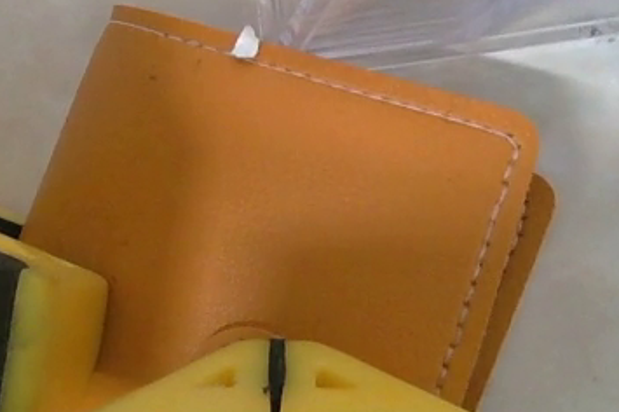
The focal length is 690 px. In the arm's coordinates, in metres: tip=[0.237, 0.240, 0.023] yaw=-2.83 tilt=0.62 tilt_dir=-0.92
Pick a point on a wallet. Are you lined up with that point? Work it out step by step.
Wallet: at (279, 192)
Where the gripper would land if lowered straight down: (306, 352)
Gap right in the image ≈ -0.001 m
Gap up in the image ≈ 0.026 m
Image right, in the arm's axes = (cos(yaw), sin(yaw)) = (cos(-2.83), sin(-2.83)) = (-0.952, -0.307)
Image up, in the arm's axes = (-sin(yaw), cos(yaw)) = (0.307, -0.952)
Move = gap right × image right + gap up × image up = -0.001 × (-0.952, -0.307) + 0.026 × (0.307, -0.952) = (0.009, -0.024) m
Goal = tip + move = (0.237, 0.240) + (0.009, -0.024) = (0.246, 0.216) m
Distance to move = √(0.009² + (-0.024)²) = 0.026 m
Lined up (within 0.02 m)? 0.026 ≥ 0.02, so no
